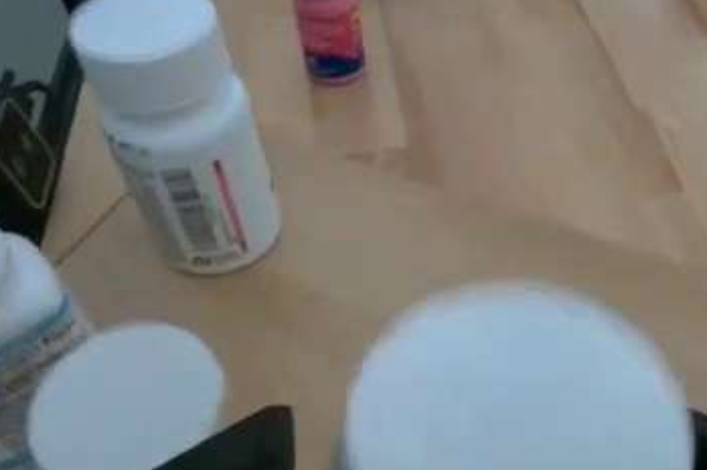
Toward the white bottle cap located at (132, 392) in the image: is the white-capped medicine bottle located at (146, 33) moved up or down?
down
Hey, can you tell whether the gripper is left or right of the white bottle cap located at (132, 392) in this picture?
right
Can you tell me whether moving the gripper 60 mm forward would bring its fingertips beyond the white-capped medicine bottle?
Nope.
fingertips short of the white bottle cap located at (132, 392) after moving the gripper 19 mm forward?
Yep.
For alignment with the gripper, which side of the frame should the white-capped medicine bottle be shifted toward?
right
